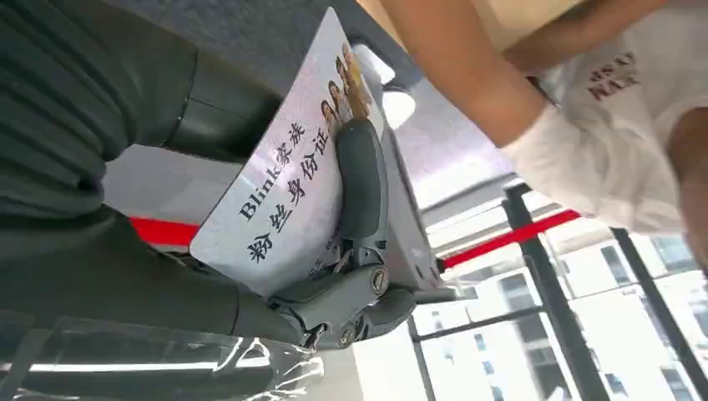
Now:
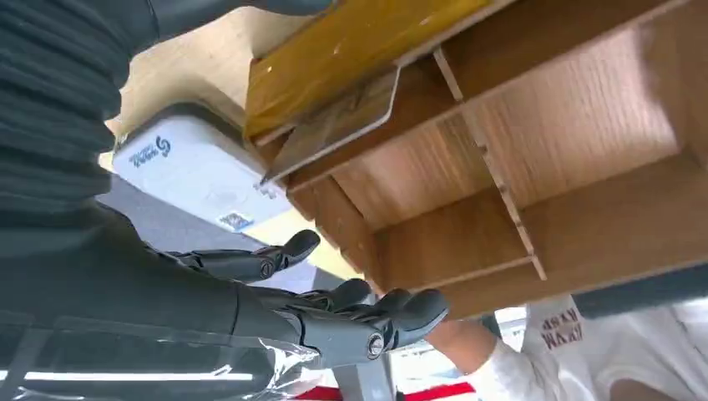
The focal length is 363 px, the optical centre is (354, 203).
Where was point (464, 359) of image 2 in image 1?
[501, 129]
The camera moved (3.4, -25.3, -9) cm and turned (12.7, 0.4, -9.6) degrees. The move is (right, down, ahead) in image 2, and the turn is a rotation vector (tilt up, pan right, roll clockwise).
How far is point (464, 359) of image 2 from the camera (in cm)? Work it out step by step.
Same point in image 1: (501, 129)
Lens distortion: small
Without the rotation = (501, 129) rotated by (-12.7, -0.4, 9.6) degrees = (500, 235)
Shift in y = 235 - 359 = -124 px
Pixels from centre = 235 - 203 = 32 px
Depth = (focal length * move down - pixels from centre * move ahead) / shift = (363 * (-25.3) - 32 * (-9)) / (-124) = (-9183.9 - (-288)) / (-124) = -8895.9 / (-124) = 71.7 cm
